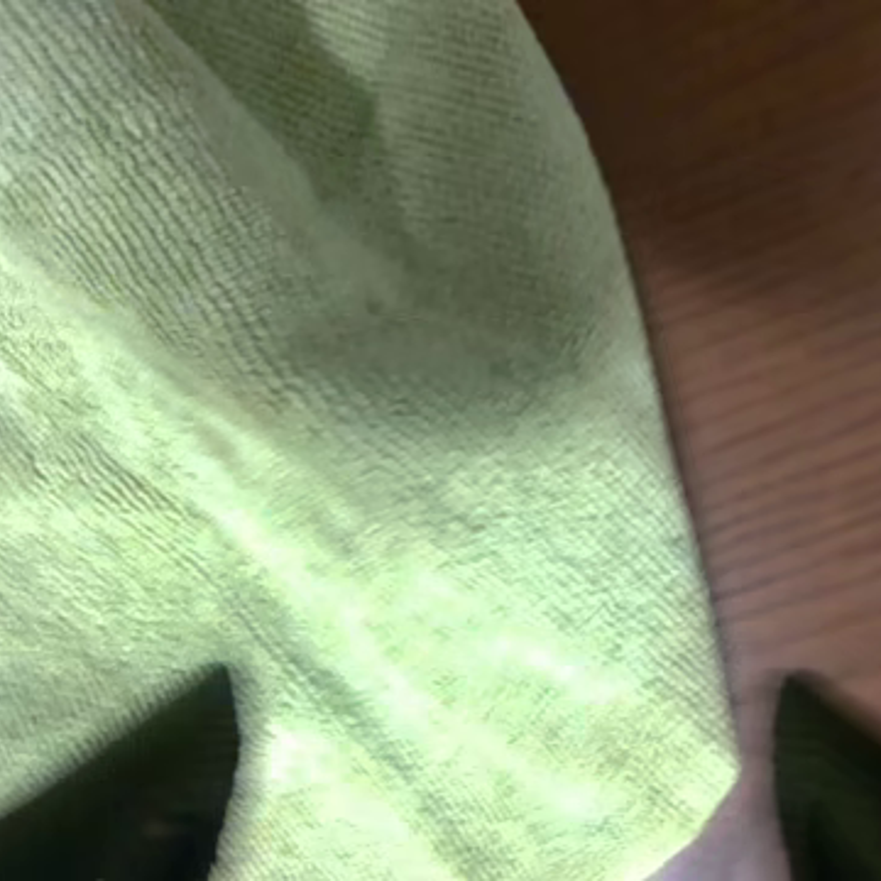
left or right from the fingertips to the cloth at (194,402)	Left
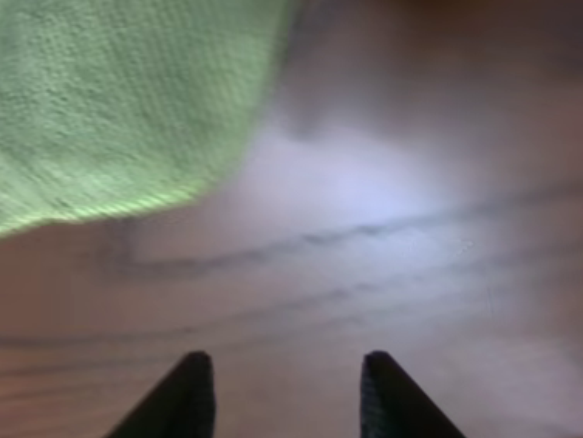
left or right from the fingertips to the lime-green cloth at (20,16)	Left
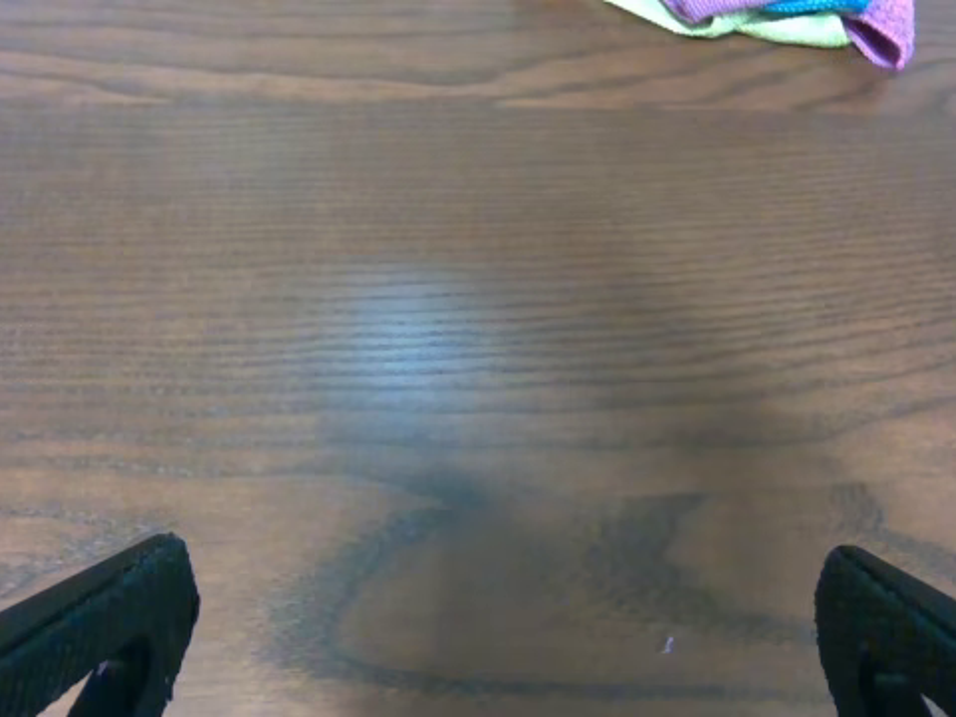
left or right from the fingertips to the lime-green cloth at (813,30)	Right
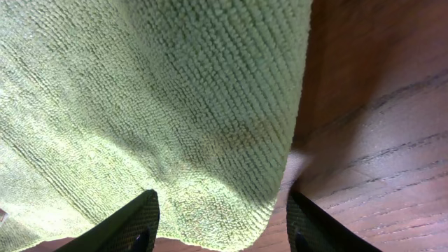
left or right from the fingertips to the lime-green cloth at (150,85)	Left
